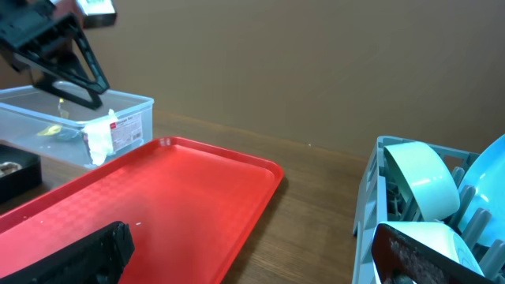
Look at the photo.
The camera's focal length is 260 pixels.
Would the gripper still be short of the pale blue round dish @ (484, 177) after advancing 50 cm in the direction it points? Nope.
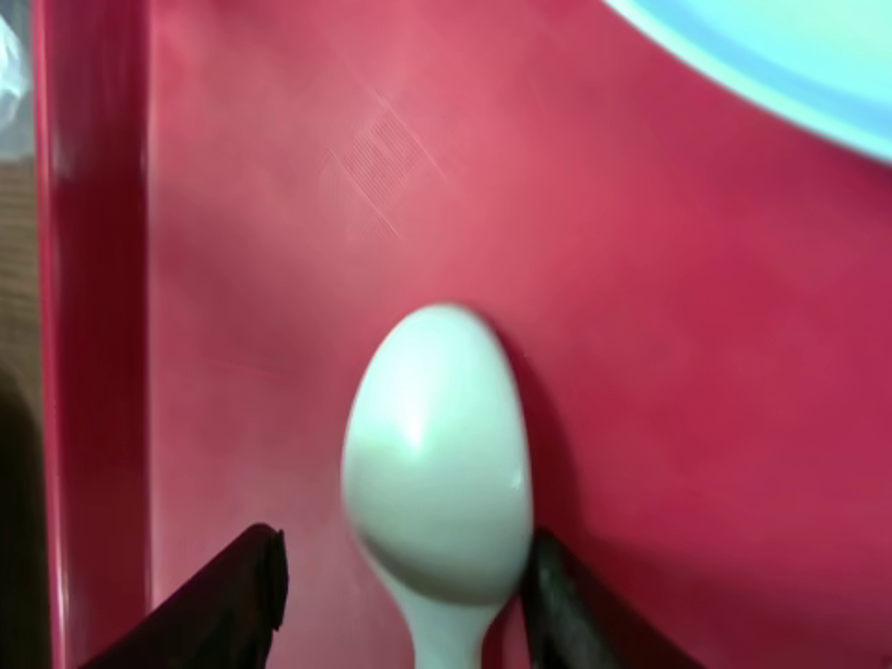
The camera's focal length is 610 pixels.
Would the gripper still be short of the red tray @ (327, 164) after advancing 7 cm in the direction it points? Nope.
